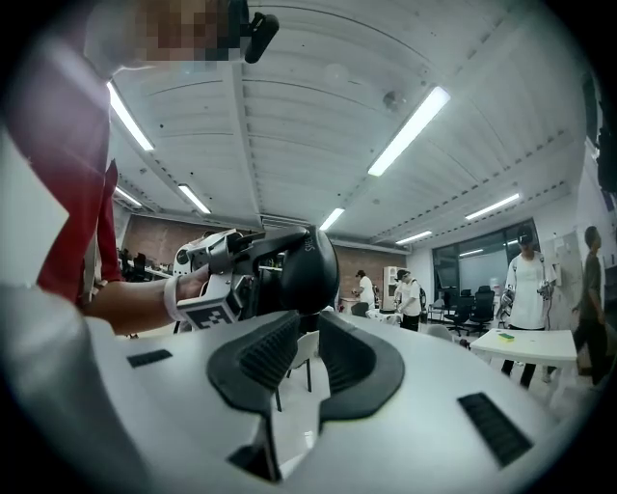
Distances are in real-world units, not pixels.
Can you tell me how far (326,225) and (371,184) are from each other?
1459 mm

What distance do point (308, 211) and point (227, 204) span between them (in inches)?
86.26

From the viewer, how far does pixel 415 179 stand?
6.527ft

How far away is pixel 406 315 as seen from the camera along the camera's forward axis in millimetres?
2229

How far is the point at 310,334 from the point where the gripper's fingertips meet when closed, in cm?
121.4

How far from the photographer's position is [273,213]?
3937mm

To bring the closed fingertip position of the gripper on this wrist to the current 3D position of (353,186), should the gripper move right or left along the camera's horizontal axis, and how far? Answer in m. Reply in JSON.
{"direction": "right", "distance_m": 0.835}

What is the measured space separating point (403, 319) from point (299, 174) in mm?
3281

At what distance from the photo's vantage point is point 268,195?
3056 mm

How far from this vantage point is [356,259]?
4686mm

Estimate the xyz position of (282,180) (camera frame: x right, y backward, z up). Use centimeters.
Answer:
(-45.5, -254.5, 111.9)

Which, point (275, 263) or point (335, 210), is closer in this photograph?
point (335, 210)

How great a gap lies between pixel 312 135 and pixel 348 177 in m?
0.94

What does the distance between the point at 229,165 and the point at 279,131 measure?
3.807 feet

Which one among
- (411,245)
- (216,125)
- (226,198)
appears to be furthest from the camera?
(411,245)

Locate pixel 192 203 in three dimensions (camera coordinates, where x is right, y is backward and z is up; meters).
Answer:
(-3.166, -3.311, 1.056)

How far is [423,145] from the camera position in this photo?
4.468 feet

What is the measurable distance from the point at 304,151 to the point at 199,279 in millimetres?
2159

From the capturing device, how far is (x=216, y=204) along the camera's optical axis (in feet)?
11.54

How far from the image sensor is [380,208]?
3.05 metres

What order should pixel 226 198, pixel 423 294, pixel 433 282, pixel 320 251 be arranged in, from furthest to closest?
pixel 433 282, pixel 226 198, pixel 423 294, pixel 320 251

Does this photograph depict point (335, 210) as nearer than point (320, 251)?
No

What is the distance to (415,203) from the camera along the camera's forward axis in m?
2.59

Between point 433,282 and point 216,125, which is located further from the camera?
point 433,282

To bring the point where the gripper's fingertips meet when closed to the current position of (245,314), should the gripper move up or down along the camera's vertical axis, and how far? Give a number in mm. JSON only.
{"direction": "down", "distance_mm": 37}

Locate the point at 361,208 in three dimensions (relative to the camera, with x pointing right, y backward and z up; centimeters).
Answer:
(122.6, -318.2, 75.1)

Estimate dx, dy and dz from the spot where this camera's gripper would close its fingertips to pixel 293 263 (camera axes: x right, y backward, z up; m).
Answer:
(-0.010, -0.064, 0.027)
